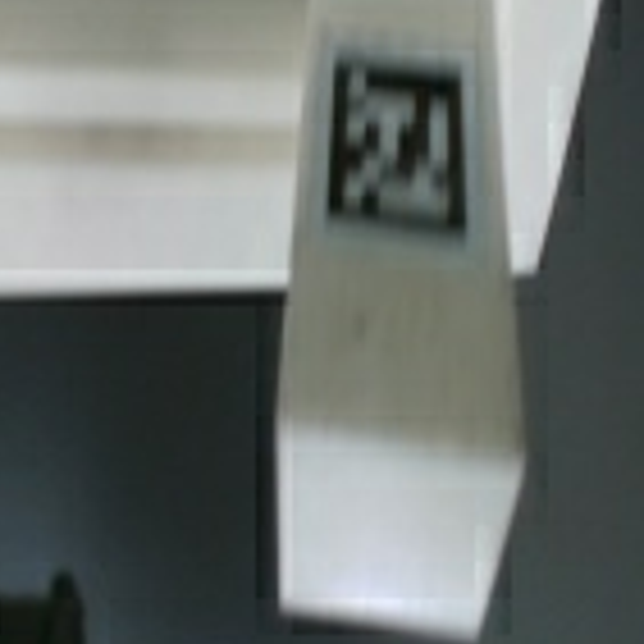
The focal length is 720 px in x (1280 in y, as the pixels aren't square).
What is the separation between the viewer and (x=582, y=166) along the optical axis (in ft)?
0.68

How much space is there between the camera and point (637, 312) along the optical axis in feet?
0.77

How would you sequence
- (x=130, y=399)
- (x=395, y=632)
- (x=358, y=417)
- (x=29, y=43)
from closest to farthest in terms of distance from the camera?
1. (x=358, y=417)
2. (x=29, y=43)
3. (x=130, y=399)
4. (x=395, y=632)

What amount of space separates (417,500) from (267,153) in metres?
0.07

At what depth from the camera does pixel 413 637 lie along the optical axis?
281mm

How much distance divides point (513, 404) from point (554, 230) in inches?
5.32

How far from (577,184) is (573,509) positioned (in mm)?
86

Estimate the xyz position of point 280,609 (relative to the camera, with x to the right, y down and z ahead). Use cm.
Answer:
(-1.5, 5.8, 26.4)

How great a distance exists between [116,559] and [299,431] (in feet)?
0.56

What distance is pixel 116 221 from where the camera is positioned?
0.508 ft

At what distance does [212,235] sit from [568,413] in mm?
143

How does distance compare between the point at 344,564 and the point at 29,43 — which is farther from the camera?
the point at 29,43

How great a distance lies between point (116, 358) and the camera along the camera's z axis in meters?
0.21

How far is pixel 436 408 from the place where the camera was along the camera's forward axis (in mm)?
89

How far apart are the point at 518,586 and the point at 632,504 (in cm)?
4.6

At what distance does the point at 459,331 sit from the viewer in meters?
0.09

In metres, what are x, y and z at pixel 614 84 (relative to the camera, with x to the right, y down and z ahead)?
(0.081, -0.037, 0.198)

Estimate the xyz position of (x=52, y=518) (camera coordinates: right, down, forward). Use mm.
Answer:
(-84, 34, 230)

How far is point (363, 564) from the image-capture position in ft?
0.32

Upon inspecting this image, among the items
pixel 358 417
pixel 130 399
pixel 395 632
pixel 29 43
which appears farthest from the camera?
pixel 395 632

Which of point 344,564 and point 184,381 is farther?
point 184,381

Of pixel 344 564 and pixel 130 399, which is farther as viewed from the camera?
pixel 130 399

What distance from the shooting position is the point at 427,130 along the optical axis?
0.344 ft
